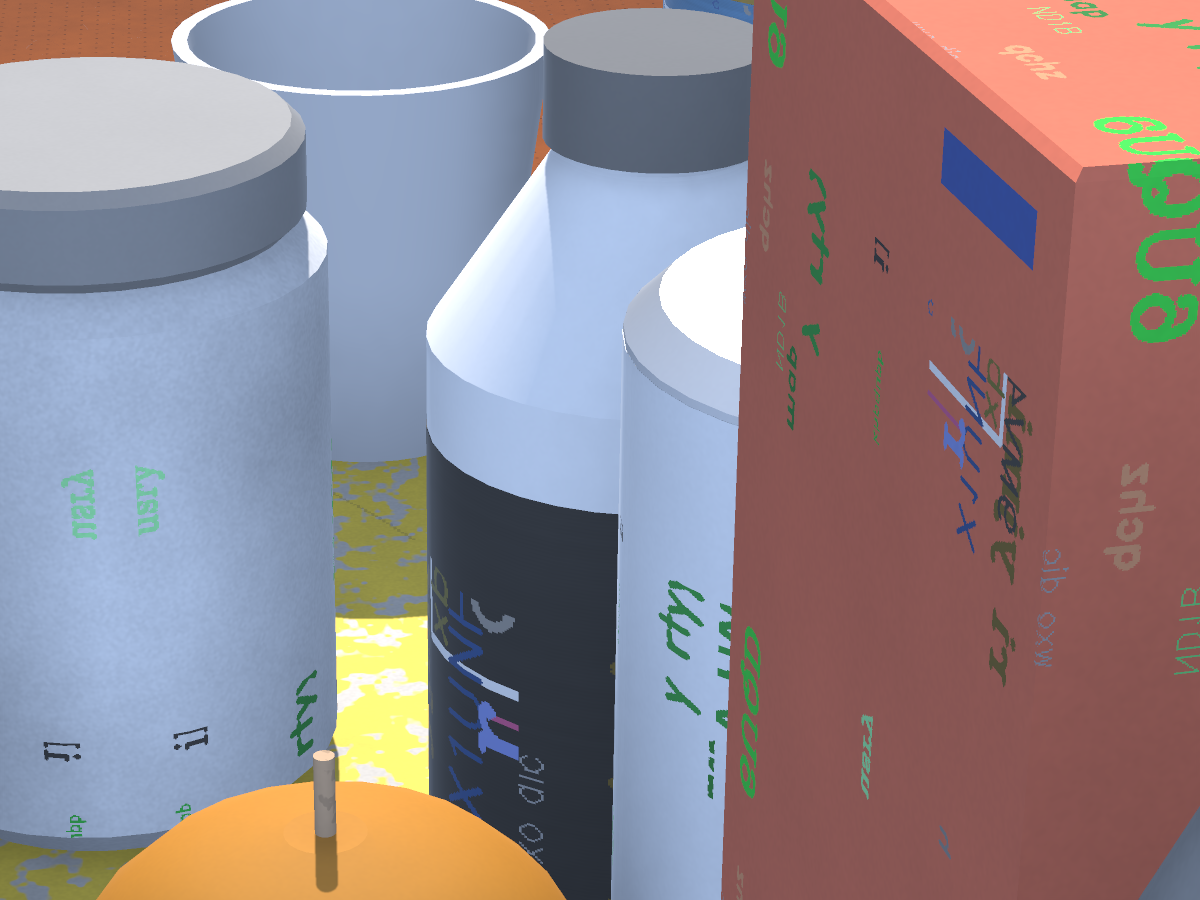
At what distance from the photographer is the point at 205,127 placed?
463mm

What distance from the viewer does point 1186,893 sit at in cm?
19.8

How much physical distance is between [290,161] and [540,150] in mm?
2417

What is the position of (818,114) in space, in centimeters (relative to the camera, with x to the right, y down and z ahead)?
(1.8, -2.8, 26.5)

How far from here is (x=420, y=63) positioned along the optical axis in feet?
2.087

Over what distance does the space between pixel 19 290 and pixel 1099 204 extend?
0.840ft

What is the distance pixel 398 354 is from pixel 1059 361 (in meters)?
0.389

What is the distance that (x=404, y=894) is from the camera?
35.9cm

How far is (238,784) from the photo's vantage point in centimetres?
48.0

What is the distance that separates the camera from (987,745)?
239 millimetres

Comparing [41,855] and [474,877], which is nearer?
[474,877]

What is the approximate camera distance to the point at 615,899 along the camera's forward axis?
390 mm

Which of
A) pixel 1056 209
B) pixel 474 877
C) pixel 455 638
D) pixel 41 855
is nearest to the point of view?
pixel 1056 209

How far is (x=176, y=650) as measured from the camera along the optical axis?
1.524 feet

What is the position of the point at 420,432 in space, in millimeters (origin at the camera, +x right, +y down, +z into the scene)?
(-35, -3, 612)

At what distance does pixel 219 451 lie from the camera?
456mm

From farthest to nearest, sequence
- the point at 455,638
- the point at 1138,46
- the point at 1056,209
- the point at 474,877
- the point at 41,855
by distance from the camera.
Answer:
the point at 41,855 → the point at 455,638 → the point at 474,877 → the point at 1138,46 → the point at 1056,209

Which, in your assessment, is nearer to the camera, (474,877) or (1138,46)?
(1138,46)

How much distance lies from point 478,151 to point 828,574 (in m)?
0.322

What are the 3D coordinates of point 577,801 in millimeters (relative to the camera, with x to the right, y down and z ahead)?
(-3, 47, 427)

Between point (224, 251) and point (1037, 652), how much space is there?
9.48 inches

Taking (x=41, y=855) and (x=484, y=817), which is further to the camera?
(x=41, y=855)
